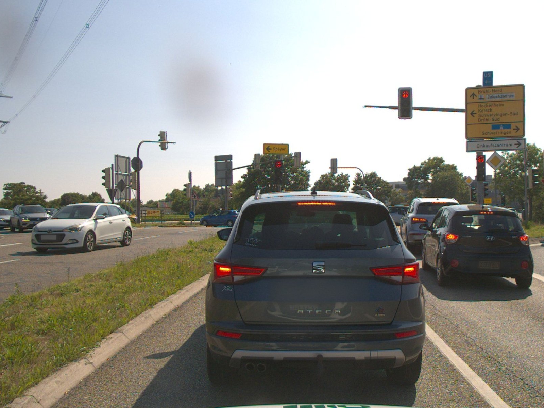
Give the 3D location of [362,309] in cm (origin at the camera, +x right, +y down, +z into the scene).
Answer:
(65, 73, 393)

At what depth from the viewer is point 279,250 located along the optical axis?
13.0ft

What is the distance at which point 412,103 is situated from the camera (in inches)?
972

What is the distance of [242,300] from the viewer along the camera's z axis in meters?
4.06

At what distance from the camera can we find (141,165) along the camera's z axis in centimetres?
3740

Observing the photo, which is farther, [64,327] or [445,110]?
[445,110]

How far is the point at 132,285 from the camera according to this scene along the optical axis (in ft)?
30.3

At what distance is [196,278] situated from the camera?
10.2 meters

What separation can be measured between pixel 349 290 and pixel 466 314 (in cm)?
423

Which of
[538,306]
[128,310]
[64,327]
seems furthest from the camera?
[538,306]

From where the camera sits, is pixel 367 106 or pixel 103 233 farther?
pixel 367 106

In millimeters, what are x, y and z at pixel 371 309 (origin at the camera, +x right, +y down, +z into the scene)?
(712, 725, 3916)

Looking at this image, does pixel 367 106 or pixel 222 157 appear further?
pixel 222 157

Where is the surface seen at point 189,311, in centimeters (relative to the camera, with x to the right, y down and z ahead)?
(-114, 143, 769)

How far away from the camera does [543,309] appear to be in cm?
789

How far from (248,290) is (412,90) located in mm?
22308

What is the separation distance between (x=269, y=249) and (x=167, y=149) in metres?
38.2

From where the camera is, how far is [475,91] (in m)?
24.2

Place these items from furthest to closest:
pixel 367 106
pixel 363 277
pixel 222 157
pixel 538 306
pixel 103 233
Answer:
pixel 222 157
pixel 367 106
pixel 103 233
pixel 538 306
pixel 363 277

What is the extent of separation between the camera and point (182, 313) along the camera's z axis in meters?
7.62

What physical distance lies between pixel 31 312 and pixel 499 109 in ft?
72.2

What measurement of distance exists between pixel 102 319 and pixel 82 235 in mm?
11324

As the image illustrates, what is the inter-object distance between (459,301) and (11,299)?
680 centimetres
